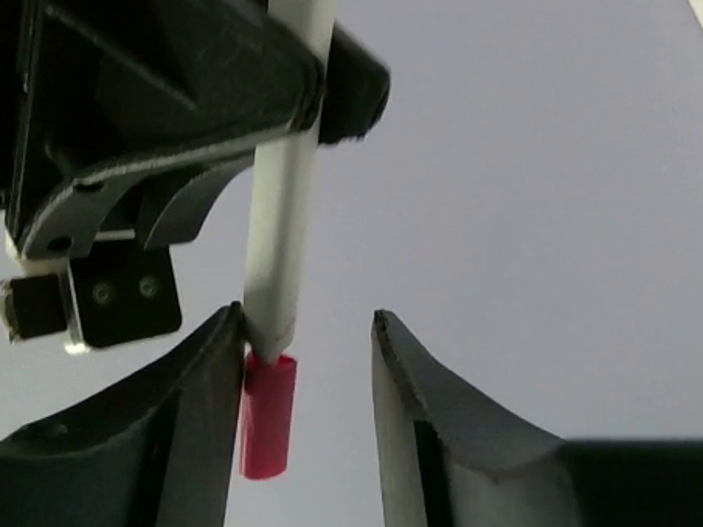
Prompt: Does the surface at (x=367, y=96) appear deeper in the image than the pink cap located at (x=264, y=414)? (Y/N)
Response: N.

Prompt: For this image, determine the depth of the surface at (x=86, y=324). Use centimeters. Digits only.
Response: 21.4

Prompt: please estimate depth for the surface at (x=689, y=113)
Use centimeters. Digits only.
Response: 62.5

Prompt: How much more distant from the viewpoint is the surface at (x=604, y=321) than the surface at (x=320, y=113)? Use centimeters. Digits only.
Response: 52.0

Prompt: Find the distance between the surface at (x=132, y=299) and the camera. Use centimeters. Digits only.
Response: 22.7

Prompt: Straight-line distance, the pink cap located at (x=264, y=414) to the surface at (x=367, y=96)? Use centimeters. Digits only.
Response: 7.6

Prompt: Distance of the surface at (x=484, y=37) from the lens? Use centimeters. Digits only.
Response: 68.4

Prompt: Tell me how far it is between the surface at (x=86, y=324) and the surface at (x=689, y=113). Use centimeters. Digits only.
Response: 62.8

